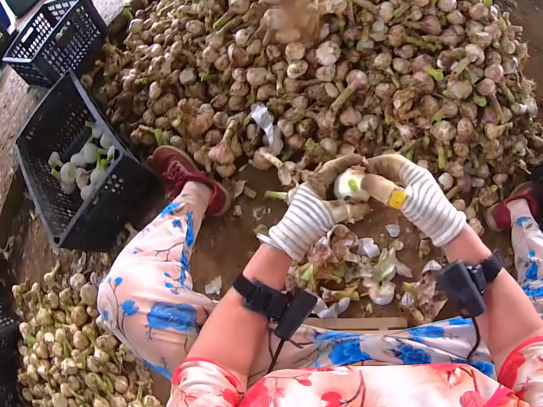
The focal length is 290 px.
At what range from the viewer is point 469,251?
271mm

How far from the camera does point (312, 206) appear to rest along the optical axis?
0.336m

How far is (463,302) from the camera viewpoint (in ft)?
0.794

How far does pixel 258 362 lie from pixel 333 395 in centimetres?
16.4

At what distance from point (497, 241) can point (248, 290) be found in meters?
0.721

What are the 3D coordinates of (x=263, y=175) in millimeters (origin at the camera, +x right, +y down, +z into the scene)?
(-21, -71, 724)

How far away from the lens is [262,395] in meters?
0.218

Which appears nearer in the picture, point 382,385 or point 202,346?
point 382,385

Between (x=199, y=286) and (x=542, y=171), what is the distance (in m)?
0.988

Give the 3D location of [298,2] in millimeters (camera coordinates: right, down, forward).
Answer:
(36, -483, 570)

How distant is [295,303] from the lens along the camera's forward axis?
1.120 ft

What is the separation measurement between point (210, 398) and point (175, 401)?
5.1 centimetres

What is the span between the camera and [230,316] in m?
0.318

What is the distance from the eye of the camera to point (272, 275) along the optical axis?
335 mm

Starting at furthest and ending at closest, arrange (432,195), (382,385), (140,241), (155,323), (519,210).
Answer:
(519,210), (140,241), (155,323), (432,195), (382,385)

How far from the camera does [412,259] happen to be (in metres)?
0.647

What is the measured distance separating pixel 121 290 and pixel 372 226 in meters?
0.578

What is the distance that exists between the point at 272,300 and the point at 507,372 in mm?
295

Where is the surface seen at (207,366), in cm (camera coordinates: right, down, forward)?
(-8.0, 17.4, 27.3)

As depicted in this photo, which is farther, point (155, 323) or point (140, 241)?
point (140, 241)

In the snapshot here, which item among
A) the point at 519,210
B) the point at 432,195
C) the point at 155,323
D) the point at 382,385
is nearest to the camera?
the point at 382,385

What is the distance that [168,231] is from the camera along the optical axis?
49.0cm

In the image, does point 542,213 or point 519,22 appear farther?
point 519,22
